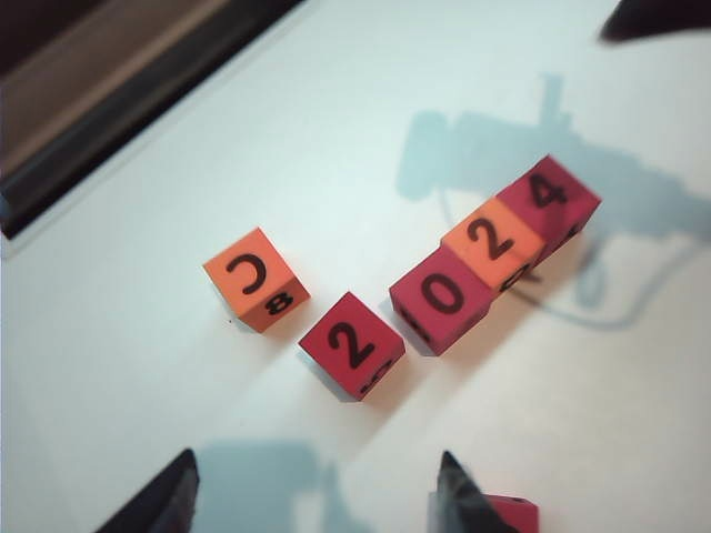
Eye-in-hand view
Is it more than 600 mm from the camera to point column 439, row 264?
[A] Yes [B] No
[B] No
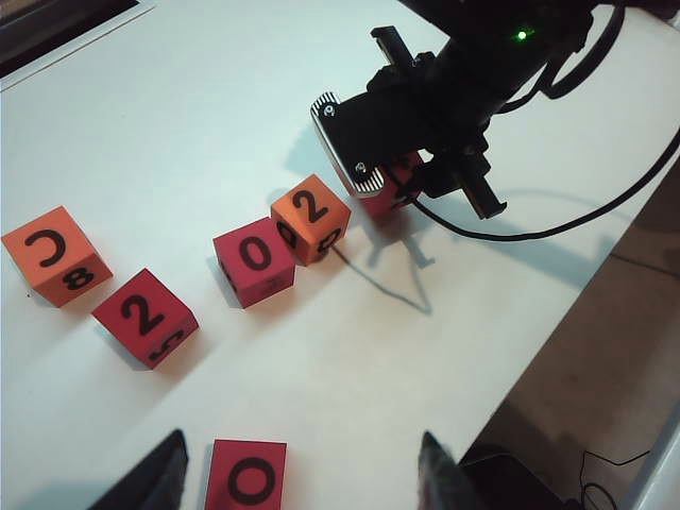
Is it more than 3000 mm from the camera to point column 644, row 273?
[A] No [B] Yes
[A] No
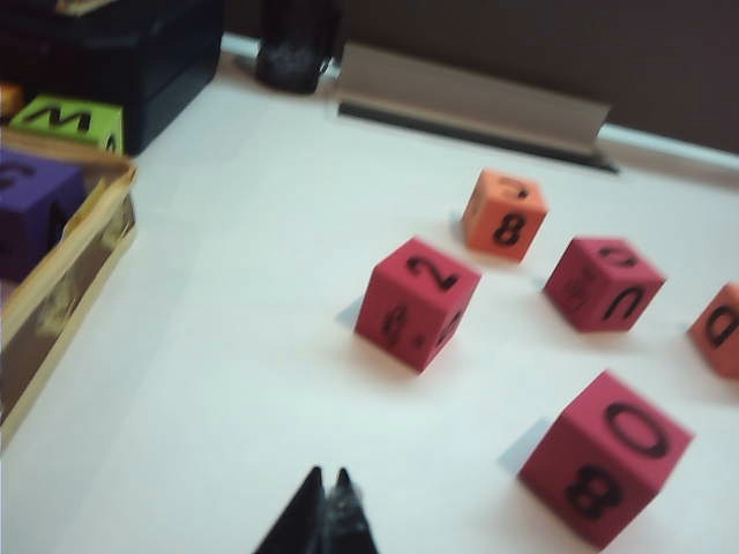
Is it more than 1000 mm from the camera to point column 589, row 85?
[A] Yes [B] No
[B] No
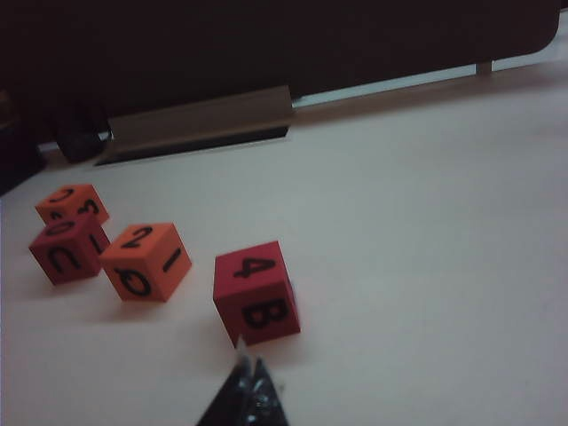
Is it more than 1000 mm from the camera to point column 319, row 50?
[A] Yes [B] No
[B] No
